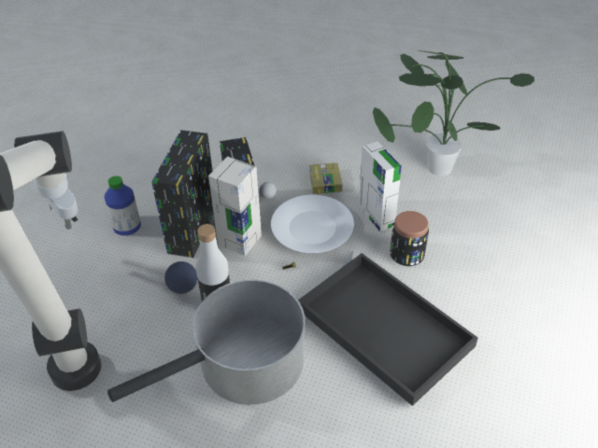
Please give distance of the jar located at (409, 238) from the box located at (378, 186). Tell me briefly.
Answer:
Close to 0.14 m.
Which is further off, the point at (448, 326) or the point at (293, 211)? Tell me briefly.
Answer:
My answer is the point at (293, 211).
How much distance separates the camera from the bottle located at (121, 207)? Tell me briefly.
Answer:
It's roughly 1.49 m from the lens.
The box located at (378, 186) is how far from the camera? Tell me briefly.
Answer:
The camera is 1.47 m from the box located at (378, 186).
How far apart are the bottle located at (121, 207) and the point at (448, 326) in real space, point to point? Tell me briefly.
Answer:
Just about 0.73 m.
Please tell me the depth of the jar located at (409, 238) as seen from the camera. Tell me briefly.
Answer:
Depth: 1.41 m.
